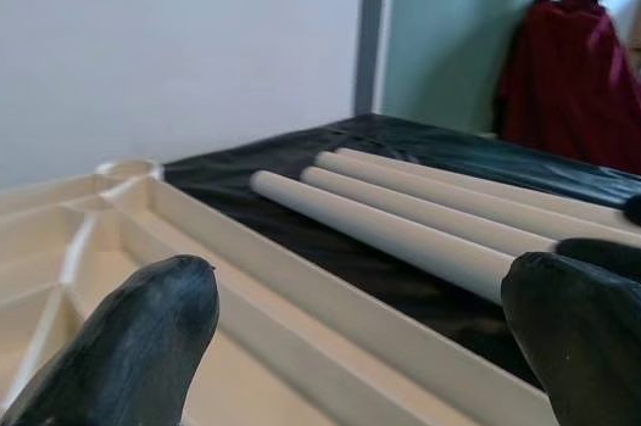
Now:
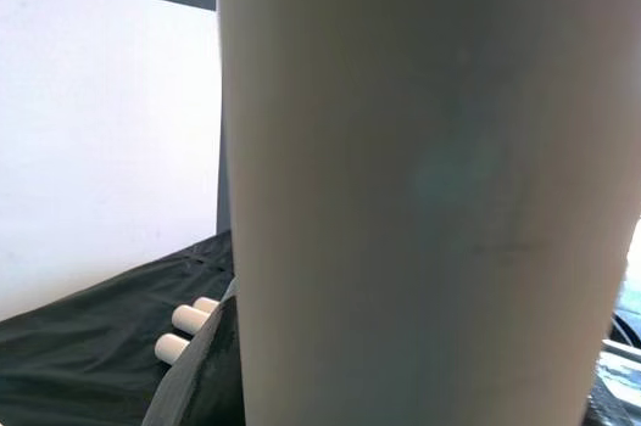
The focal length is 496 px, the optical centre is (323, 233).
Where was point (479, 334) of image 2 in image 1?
out of view
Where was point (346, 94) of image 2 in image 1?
out of view
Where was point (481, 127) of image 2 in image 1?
out of view
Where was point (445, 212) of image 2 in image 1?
out of view
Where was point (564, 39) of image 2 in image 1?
out of view
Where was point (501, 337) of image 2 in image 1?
out of view
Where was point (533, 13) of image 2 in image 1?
out of view
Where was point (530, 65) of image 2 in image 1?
out of view
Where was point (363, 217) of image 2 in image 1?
out of view
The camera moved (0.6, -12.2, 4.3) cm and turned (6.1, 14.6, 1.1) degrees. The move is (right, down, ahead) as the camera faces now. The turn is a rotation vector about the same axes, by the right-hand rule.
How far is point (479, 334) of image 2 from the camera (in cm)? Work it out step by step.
In image 1: out of view, so can't triangulate
Estimated depth ≈ 5.2 cm
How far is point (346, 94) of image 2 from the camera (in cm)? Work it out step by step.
In image 1: out of view, so can't triangulate
Estimated depth ≈ 4.5 cm
